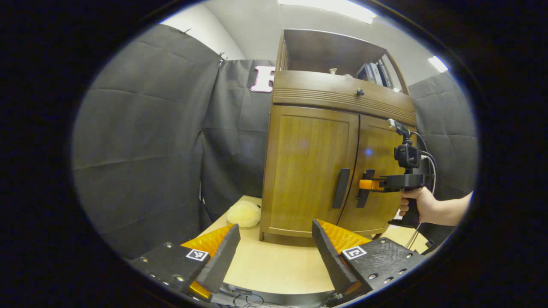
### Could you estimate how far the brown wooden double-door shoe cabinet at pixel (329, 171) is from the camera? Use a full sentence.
From the lens, the brown wooden double-door shoe cabinet at pixel (329, 171) is about 354 mm away.

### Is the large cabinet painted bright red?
No, the cabinet is brown wood.

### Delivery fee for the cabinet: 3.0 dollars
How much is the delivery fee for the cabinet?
The delivery fee for the cabinet is 3.0 dollars.

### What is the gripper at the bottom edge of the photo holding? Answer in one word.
Nothing

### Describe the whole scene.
A brown wooden cabinet with two closed doors and an open shelf on top stands in front of dark grey curtains. On the right, a person's hand holds a device with orange tips near one of the cabinet doors. The open jaws of another gripper, with orange parts and black-and-white markers, show at the bottom.

